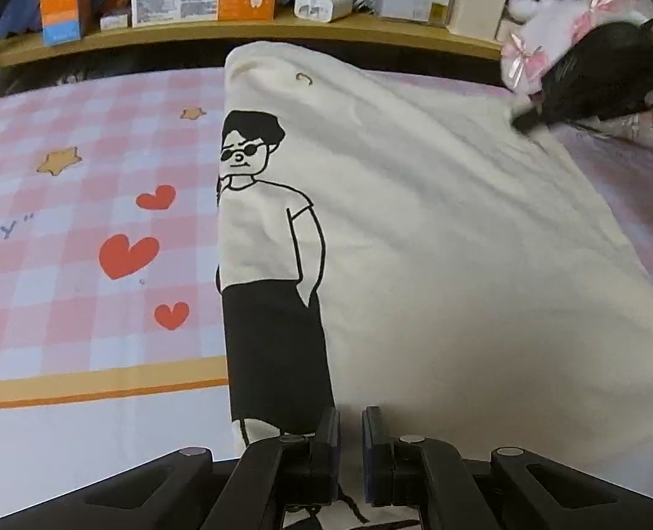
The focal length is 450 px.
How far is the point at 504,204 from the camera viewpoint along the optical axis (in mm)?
248

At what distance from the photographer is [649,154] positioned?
0.42m

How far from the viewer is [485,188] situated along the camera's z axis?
0.26 meters

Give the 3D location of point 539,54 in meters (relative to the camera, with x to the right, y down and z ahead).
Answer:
(0.214, -0.224, 0.392)

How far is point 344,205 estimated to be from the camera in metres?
0.23

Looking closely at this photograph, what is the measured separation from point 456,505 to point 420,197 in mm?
190

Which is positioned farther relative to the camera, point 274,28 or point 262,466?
point 274,28

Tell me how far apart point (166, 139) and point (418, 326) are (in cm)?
22.5

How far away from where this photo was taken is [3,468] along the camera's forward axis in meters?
0.13

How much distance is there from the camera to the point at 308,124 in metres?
0.27

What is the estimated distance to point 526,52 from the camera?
1.335 feet

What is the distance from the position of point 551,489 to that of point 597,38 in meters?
0.24

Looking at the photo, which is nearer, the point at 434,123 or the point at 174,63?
the point at 434,123

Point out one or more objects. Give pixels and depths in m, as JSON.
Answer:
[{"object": "wooden shelf", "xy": [243, 30], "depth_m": 0.401}, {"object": "cream T-shirt", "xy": [442, 232], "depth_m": 0.220}, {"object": "pink checked bedsheet", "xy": [49, 232], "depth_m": 0.226}]

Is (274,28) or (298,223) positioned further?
(274,28)

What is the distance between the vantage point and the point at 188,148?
29.3 centimetres

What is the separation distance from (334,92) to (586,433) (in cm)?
25.7

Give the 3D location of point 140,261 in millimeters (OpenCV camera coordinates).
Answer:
(-95, -3, 218)
